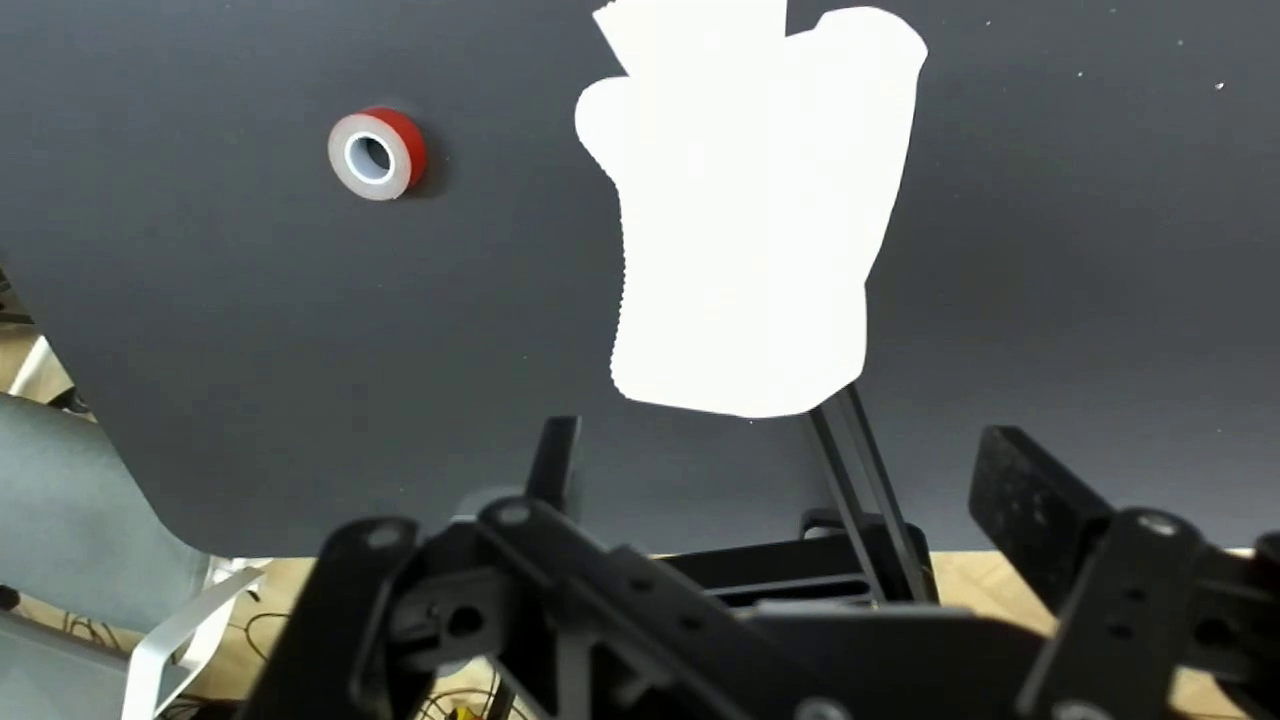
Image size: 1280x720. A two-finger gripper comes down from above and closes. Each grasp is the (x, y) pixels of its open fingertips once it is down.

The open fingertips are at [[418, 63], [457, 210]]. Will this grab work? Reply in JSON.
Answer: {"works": false, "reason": "misses"}

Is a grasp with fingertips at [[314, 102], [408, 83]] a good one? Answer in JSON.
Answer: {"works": false, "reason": "slips"}

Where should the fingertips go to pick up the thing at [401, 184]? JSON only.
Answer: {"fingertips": [[347, 95], [419, 202]]}

